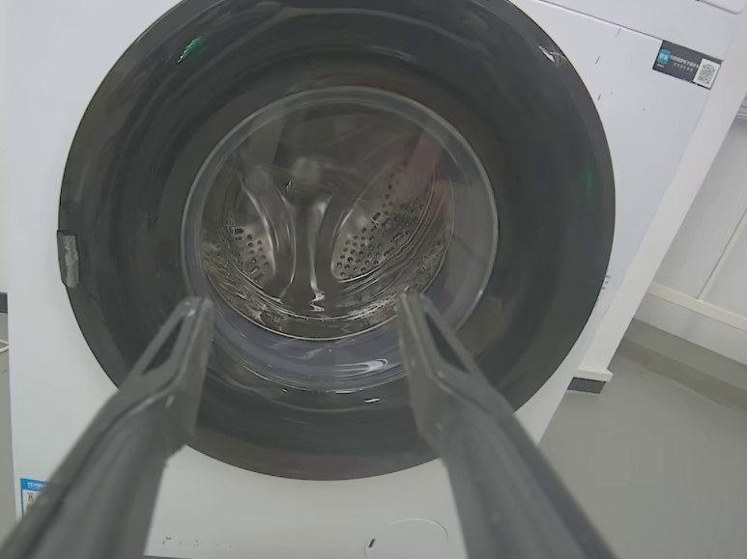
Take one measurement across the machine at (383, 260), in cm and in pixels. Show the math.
Actual size ≈ 59.9 cm
Edges: (10, 260), (629, 260)
Size in pixels = 629 − 10 = 619 px
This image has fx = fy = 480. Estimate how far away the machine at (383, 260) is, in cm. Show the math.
Depth = focal length × actual size / size in pixels = 480 × 59.9 / 619 = 46.4 cm
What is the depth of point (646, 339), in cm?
170.7
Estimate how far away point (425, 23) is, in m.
0.353
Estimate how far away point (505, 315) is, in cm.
46.9
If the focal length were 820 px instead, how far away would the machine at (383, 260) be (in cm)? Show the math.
Depth = focal length × actual size / size in pixels = 820 × 59.9 / 619 = 79.4 cm
